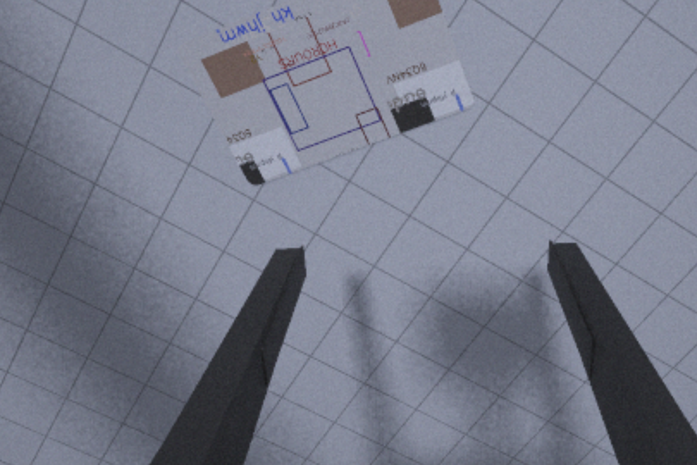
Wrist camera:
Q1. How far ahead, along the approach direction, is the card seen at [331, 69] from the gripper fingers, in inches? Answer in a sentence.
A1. Along where the gripper points, the separation between its tips and the card seen at [331, 69] is 2.6 inches.

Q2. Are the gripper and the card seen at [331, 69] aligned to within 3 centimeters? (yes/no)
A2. No

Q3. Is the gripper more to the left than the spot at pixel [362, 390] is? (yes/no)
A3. No

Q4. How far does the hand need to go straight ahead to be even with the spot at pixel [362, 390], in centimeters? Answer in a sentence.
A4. The approach-axis offset between the TCP and the spot at pixel [362, 390] is 6.8 centimeters.

